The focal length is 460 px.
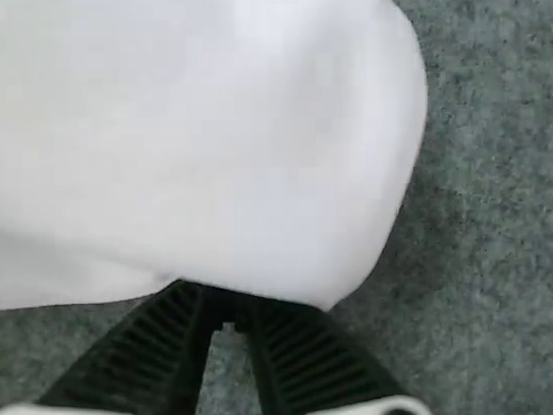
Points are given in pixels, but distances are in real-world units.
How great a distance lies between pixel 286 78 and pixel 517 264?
87 millimetres

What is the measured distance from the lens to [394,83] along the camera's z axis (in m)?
0.12

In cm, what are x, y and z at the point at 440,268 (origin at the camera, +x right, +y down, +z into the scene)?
(4.8, 1.8, 13.8)

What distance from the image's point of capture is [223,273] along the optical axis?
0.364ft

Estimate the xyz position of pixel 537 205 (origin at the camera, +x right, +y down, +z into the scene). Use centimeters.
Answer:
(7.7, 0.0, 14.0)

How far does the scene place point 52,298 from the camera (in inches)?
5.25

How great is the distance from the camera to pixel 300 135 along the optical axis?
119 millimetres

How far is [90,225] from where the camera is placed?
0.12 m

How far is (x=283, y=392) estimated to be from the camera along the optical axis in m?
0.08

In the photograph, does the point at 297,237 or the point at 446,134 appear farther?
the point at 446,134

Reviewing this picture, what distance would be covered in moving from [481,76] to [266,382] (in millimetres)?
109

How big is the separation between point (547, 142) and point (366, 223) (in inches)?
2.69

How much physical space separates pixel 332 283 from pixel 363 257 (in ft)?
0.04

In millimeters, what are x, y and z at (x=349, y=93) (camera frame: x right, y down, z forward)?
(19, -30, 121)

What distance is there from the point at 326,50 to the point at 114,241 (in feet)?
0.25

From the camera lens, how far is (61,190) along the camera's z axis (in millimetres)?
121

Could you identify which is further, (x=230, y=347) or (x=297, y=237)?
(x=230, y=347)

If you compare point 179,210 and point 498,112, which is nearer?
point 179,210

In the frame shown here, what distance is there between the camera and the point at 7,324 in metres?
0.14

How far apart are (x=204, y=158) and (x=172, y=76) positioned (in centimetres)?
2.5

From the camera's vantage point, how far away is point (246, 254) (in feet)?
0.36
